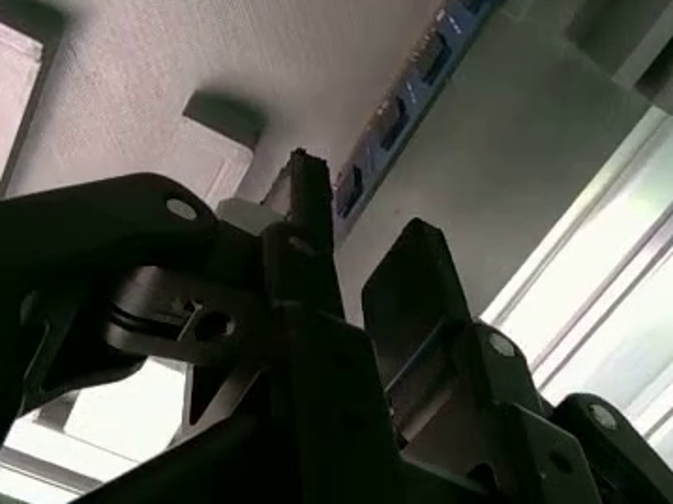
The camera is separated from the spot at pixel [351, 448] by 0.081 metres.
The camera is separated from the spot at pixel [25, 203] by 0.097 metres.
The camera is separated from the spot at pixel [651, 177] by 0.181 metres.
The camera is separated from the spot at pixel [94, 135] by 0.168 metres.
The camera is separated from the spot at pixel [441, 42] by 0.141 metres.
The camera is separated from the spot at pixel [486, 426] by 0.105 metres.
